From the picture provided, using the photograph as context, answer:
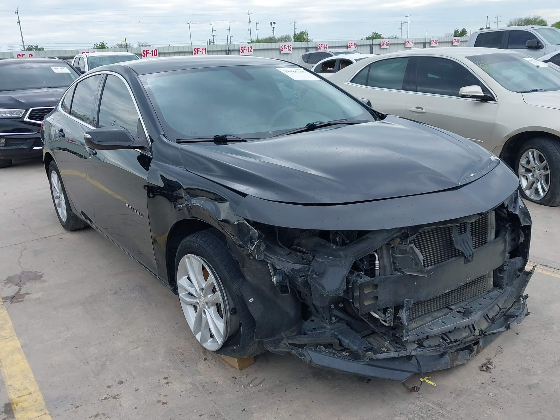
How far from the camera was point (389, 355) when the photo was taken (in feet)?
8.03

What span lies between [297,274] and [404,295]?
0.54 metres

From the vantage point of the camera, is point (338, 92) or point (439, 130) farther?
point (338, 92)

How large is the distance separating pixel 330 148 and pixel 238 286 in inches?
38.8

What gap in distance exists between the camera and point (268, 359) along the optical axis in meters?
3.08

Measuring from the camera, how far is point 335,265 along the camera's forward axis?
2.38 metres

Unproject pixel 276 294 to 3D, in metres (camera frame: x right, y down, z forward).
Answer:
(-0.02, 0.42, 2.55)

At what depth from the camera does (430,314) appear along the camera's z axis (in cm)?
268

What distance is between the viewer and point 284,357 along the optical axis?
3.12 meters

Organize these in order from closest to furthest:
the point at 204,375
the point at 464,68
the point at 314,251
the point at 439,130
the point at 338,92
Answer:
the point at 314,251 < the point at 204,375 < the point at 439,130 < the point at 338,92 < the point at 464,68

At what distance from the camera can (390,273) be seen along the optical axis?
2.49 meters

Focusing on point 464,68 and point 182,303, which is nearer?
point 182,303

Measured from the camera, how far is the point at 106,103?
403cm

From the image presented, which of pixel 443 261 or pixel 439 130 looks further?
pixel 439 130

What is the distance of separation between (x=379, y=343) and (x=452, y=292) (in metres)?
0.55

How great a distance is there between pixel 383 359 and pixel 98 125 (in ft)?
9.55

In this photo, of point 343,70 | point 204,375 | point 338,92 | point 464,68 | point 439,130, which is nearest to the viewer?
point 204,375

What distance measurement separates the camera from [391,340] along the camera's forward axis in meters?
2.53

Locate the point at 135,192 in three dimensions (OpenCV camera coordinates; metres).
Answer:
(-0.96, -0.12, 3.45)

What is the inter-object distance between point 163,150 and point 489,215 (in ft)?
6.46

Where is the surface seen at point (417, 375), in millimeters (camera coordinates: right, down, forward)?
(783, 941, 2870)

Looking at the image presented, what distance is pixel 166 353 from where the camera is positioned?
128 inches

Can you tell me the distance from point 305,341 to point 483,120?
4436 millimetres
